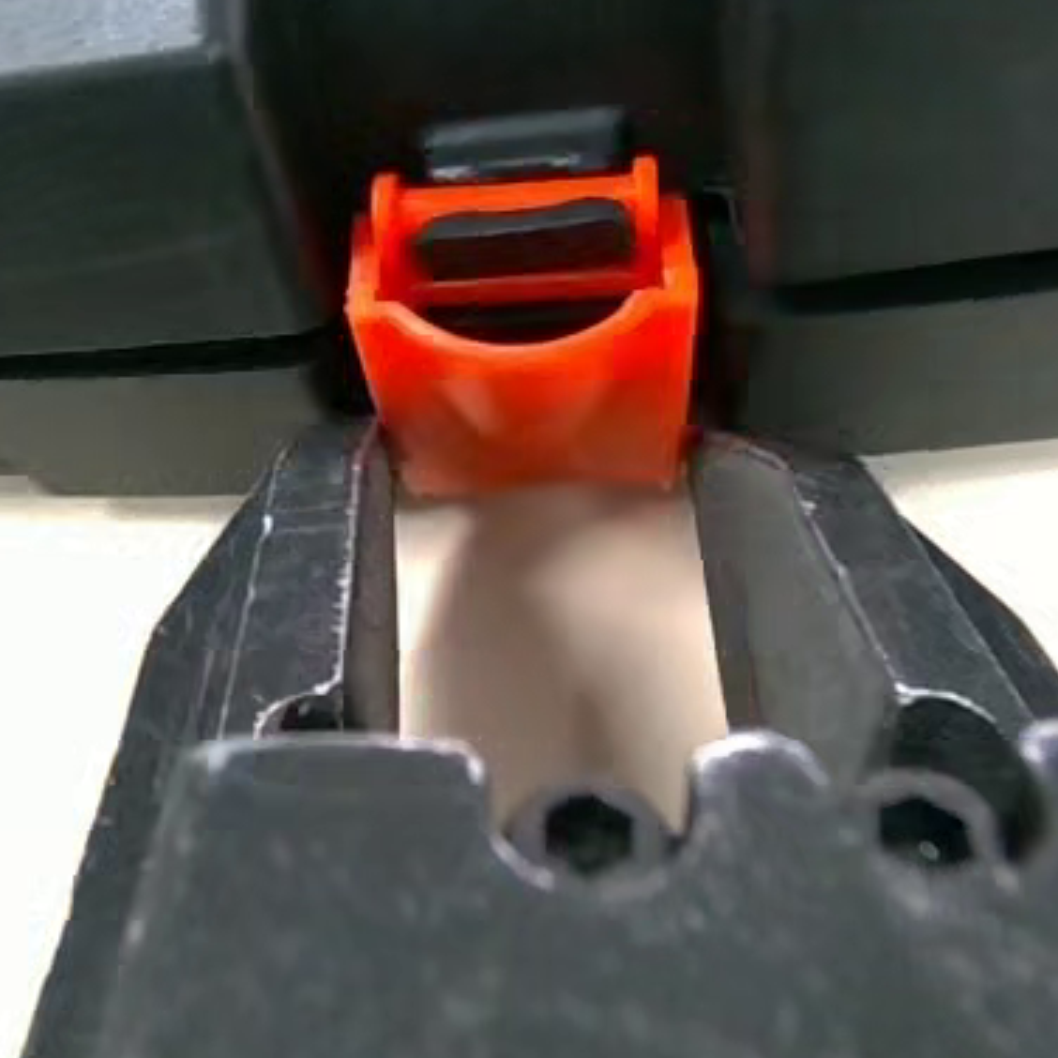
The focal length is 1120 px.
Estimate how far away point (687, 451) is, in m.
0.10
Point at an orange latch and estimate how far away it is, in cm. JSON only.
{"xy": [519, 310], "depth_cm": 9.1}
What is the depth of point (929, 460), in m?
0.12
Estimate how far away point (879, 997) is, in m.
0.04
